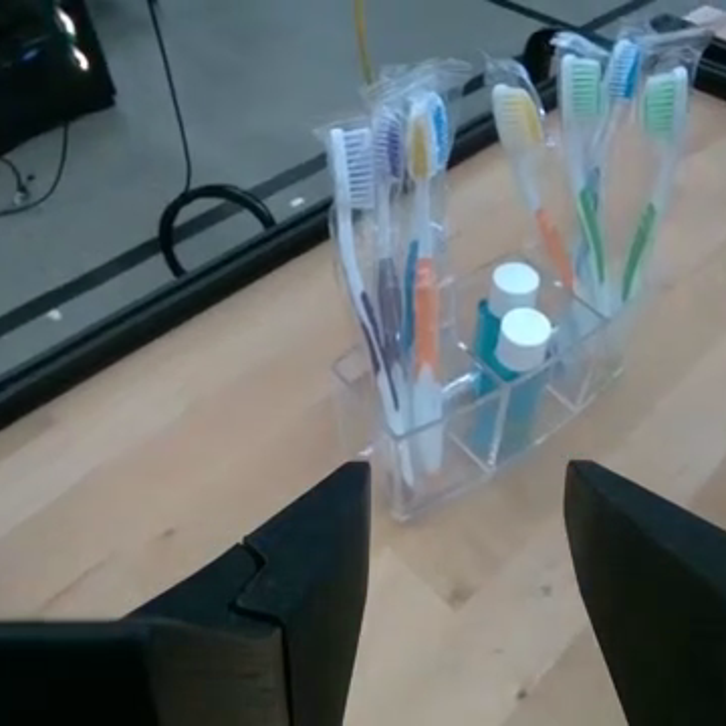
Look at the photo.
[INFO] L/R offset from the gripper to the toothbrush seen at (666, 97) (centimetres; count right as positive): 10
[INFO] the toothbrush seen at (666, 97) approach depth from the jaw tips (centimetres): 20
